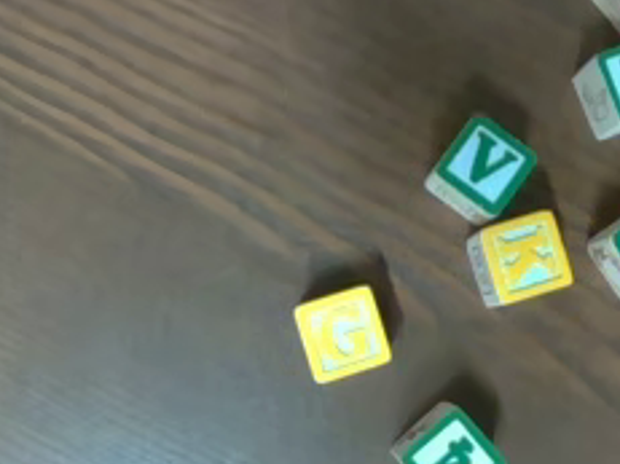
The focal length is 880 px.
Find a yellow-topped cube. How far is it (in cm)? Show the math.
Pixel: (344, 336)
Edge pixels: (329, 295), (356, 374)
Size in the image = √((356 - 329)² + (374 - 295)²) = 83 px
True size ≈ 3.1 cm
Depth = focal length · true size / size in the image = 880 · 3.1 / 83 = 32.9 cm
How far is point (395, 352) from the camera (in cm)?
35.7
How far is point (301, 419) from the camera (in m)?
0.352
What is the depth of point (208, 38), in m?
0.363
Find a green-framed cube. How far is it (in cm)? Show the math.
Pixel: (481, 172)
Edge pixels: (455, 207), (507, 136)
Size in the image = √((507 - 455)² + (207 - 136)²) = 88 px
True size ≈ 3.4 cm
Depth = focal length · true size / size in the image = 880 · 3.4 / 88 = 34.0 cm
